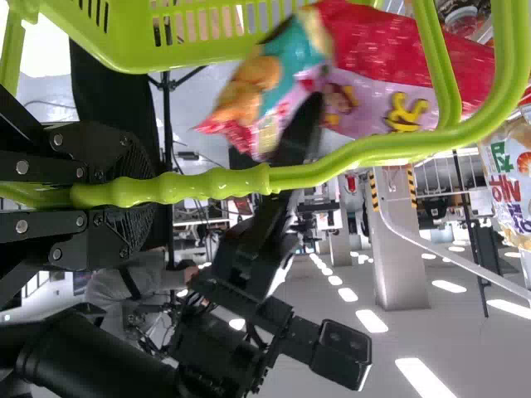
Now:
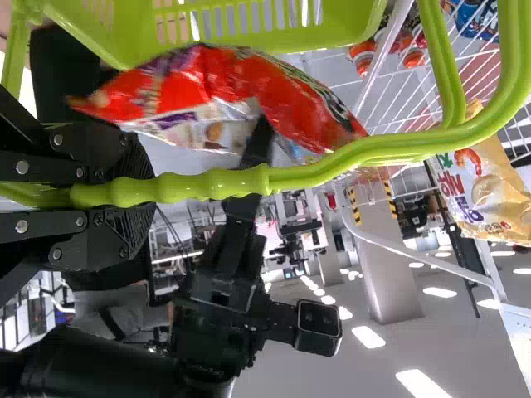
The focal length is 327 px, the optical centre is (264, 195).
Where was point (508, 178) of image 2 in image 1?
out of view
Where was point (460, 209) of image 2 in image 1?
[511, 216]
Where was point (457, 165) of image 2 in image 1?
[519, 171]
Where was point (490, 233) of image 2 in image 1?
out of view
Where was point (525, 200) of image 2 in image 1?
out of view
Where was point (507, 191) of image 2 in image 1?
out of view
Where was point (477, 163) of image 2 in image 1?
out of view
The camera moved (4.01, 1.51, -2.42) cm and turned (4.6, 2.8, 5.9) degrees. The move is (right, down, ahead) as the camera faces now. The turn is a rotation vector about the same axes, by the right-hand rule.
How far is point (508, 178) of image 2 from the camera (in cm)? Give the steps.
In image 1: out of view, so can't triangulate
Estimated depth ≈ 49.7 cm
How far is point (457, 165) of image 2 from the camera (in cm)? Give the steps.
In image 1: (519, 171)
Lens distortion: small
With the camera's turn undone = (519, 171) rotated by (-4.6, -2.8, -5.9) degrees = (491, 173)
Parallax in x = 491 - 457 = 34 px
Pixels from centre = 491 - 264 = 227 px
Depth = (focal length × move right - pixels from centre × move ahead) / parallax = (327 × 4.01 - 227 × (-2.42)) / 34 = (1311.27 - (-549.34)) / 34 = 1860.61 / 34 = 54.7 cm
